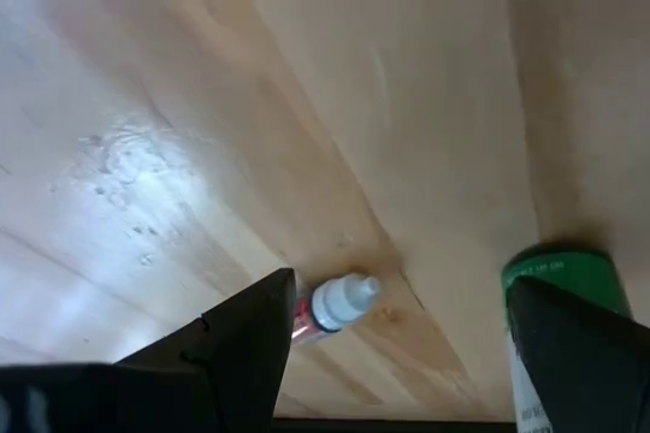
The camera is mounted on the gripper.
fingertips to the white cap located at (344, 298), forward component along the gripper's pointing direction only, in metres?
0.017m along the approach axis.
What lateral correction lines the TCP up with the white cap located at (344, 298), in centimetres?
From here, 1.9cm to the left.
